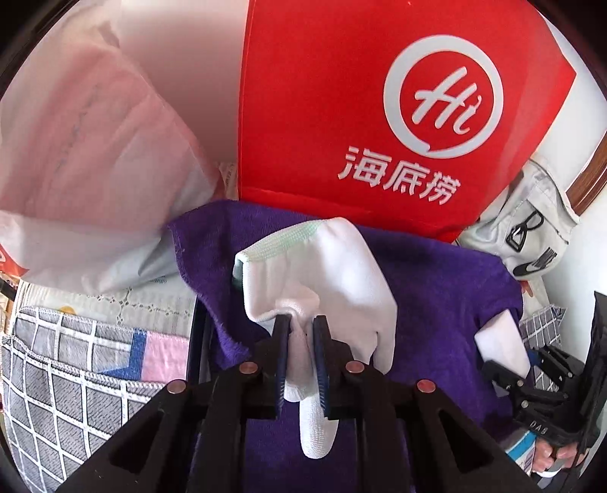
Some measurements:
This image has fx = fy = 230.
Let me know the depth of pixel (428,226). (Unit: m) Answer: 0.186 meters
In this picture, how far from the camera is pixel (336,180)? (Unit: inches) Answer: 5.9 inches
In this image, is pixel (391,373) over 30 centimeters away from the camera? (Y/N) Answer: N
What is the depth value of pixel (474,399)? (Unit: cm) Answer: 15.0 centimeters
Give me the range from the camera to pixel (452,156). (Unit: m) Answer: 0.120 meters
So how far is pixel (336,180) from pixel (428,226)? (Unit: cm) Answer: 10.1 centimeters
